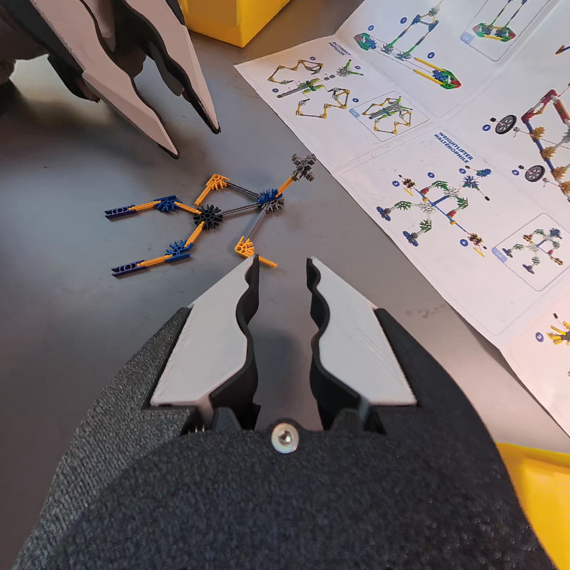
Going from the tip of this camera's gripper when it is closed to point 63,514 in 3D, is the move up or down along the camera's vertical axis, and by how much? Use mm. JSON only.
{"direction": "down", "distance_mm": 57}

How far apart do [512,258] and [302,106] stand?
244 millimetres

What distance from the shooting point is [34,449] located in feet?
0.44

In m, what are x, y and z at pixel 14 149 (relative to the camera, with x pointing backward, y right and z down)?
(-0.213, -0.241, -0.120)

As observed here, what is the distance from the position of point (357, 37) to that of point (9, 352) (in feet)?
1.51

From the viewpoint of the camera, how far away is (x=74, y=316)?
6.38 inches

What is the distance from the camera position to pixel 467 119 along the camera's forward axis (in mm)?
248

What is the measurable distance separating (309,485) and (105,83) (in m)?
0.23

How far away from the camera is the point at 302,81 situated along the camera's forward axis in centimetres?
26.9

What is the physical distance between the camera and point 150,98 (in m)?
0.25

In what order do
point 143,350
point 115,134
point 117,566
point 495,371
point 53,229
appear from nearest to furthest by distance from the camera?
1. point 117,566
2. point 143,350
3. point 495,371
4. point 53,229
5. point 115,134

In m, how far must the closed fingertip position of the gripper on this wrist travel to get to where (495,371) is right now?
0.16

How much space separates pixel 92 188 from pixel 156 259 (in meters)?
0.10

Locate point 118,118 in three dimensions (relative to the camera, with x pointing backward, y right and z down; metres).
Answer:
(-0.234, -0.163, -0.163)

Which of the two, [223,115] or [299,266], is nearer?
[299,266]

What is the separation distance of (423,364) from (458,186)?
223mm

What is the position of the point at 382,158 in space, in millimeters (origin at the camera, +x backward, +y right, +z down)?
(-232, 94, -123)

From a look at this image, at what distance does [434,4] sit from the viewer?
258mm

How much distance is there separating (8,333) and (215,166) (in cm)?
19.2

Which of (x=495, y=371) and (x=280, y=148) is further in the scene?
(x=280, y=148)

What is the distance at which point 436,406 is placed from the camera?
0.06 metres

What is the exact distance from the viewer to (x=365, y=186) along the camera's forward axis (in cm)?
21.8

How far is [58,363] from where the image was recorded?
15.1cm

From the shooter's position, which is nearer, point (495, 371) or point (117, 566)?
point (117, 566)

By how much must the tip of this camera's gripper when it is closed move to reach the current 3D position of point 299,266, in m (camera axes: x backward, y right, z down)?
(-0.032, 0.011, 0.000)

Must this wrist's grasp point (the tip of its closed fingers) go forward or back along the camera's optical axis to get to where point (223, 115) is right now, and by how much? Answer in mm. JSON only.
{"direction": "forward", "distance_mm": 90}

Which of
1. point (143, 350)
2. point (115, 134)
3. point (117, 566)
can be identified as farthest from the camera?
point (115, 134)
